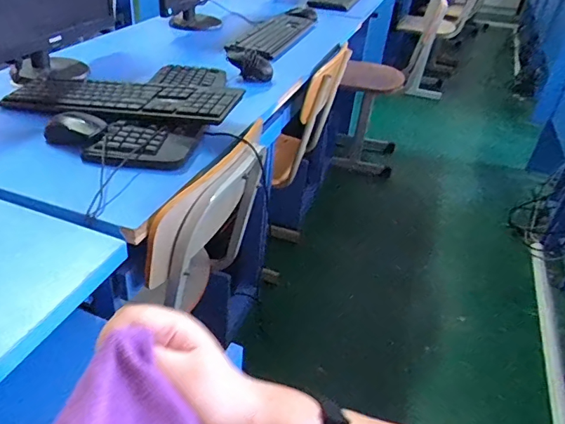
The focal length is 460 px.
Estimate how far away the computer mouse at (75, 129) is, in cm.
72.5
